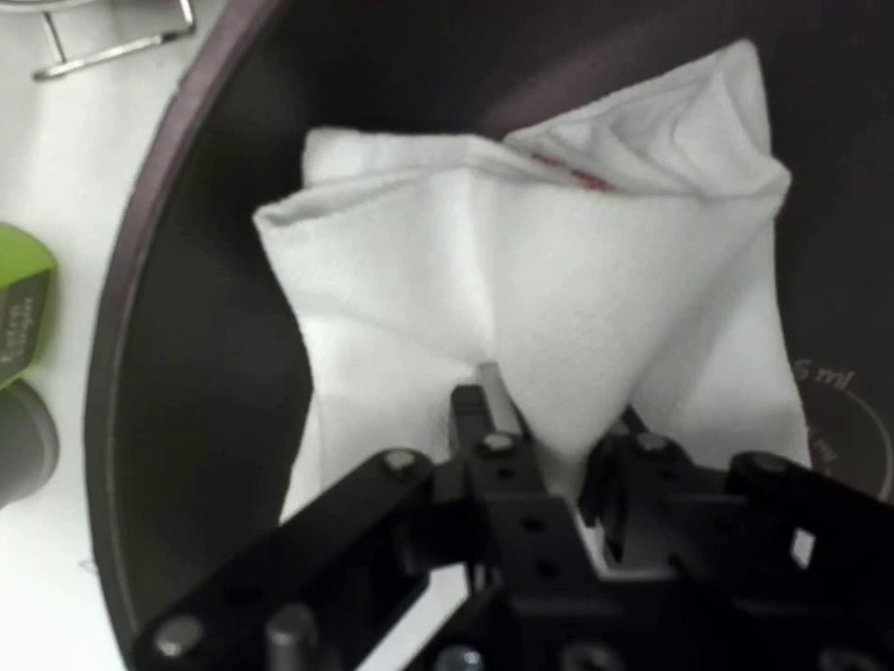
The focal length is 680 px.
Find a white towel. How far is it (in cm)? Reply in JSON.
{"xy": [555, 253], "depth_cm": 14.2}
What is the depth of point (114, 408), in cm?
13.8
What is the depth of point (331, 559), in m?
0.094
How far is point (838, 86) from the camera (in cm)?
15.1
